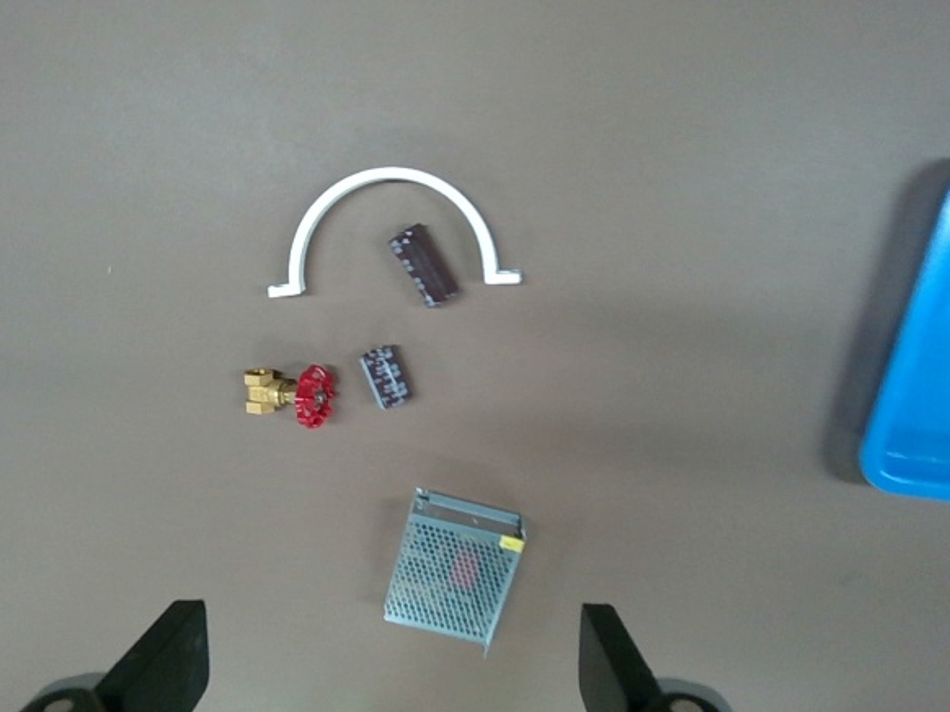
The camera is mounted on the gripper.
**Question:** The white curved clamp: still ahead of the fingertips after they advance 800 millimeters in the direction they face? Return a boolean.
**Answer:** False

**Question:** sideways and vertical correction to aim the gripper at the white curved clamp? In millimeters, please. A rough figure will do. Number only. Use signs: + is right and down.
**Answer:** (58, -128)

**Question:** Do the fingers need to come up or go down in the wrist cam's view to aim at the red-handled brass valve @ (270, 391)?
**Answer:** up

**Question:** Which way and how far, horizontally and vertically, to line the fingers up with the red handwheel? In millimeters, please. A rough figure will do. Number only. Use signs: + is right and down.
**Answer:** (-86, -34)

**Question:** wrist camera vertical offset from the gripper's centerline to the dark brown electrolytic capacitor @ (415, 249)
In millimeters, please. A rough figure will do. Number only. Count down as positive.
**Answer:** -148

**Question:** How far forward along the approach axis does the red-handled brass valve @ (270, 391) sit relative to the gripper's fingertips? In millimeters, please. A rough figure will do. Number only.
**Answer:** 366

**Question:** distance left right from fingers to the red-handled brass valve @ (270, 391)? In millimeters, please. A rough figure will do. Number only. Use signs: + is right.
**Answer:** -126

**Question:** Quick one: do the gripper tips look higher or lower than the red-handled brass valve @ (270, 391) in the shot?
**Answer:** Lower

